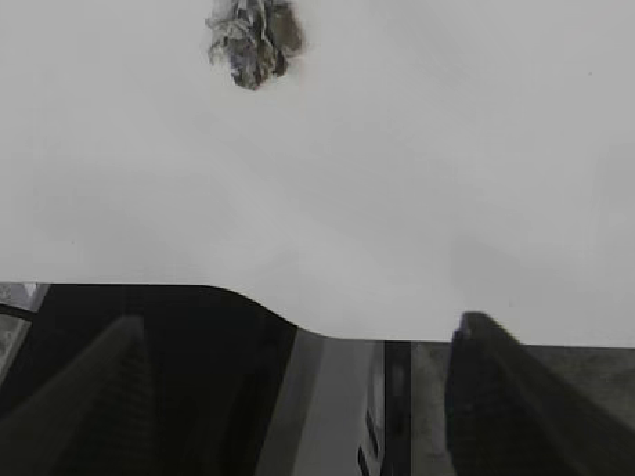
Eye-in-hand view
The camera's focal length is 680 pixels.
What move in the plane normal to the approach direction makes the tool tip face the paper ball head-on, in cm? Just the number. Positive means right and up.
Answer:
[-1.2, +2.5]
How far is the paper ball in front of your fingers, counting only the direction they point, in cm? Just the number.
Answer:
14.8
